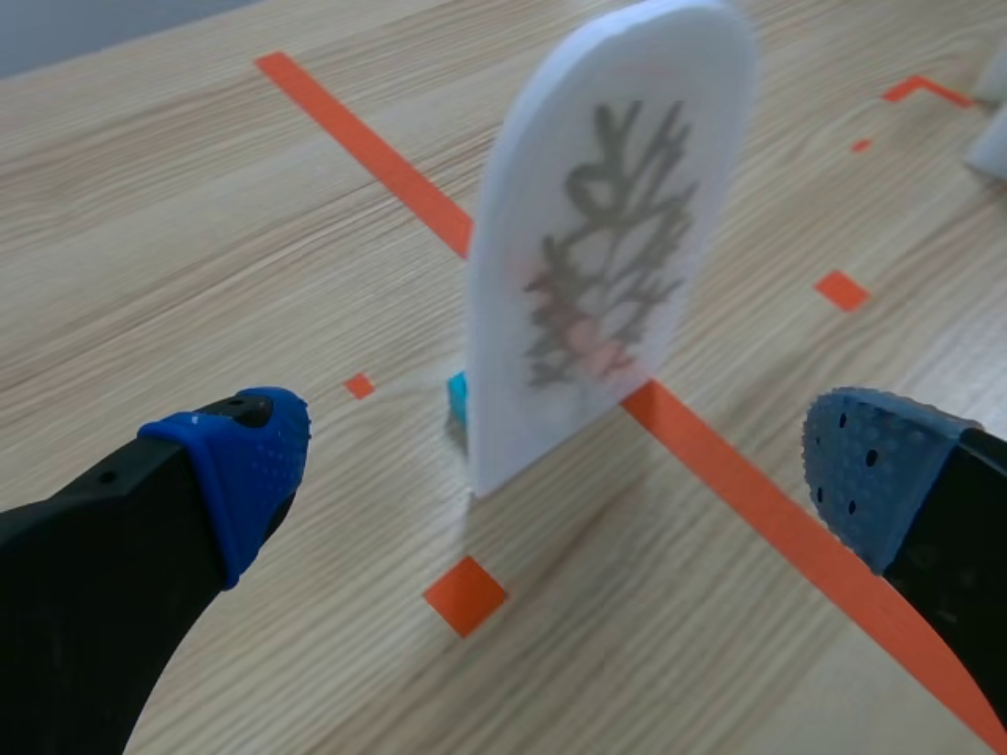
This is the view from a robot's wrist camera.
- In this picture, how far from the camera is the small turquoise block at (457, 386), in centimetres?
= 23.6
